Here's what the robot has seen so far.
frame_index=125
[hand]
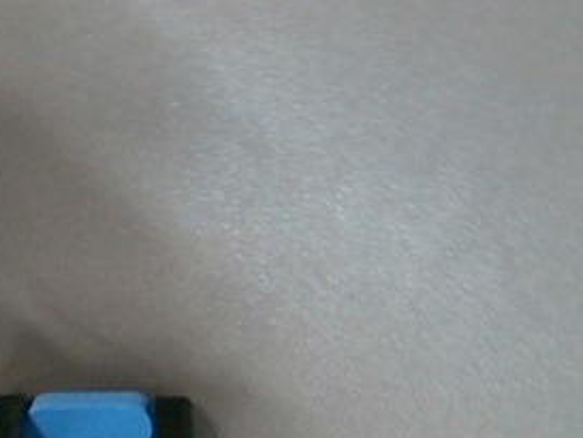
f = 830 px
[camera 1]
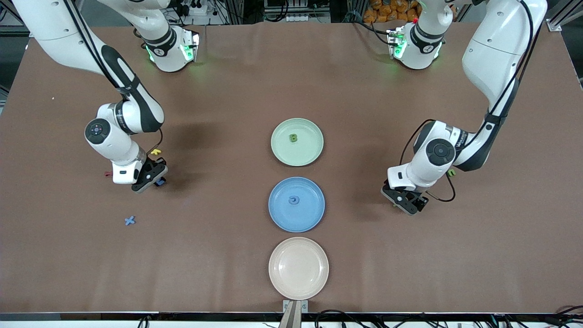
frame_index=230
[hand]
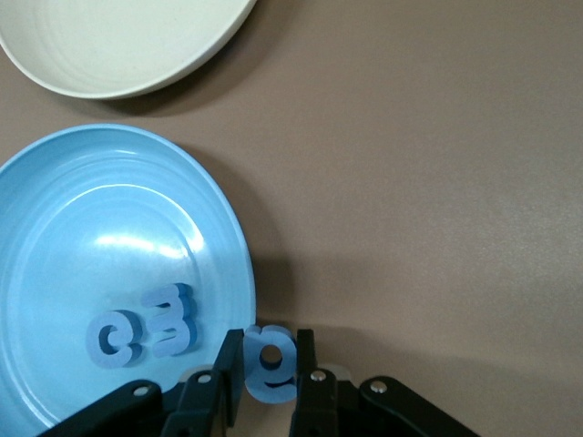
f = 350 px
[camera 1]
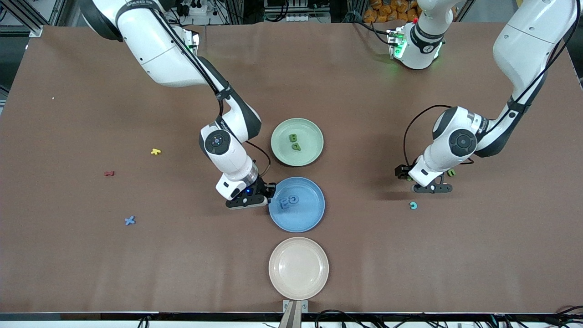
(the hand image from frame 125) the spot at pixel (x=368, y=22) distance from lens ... 6.2 in
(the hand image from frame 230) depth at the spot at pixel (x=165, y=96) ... 8.7 in
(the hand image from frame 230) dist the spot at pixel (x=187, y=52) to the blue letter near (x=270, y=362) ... 7.2 in
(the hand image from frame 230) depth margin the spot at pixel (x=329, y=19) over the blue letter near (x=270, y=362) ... 1.9 in
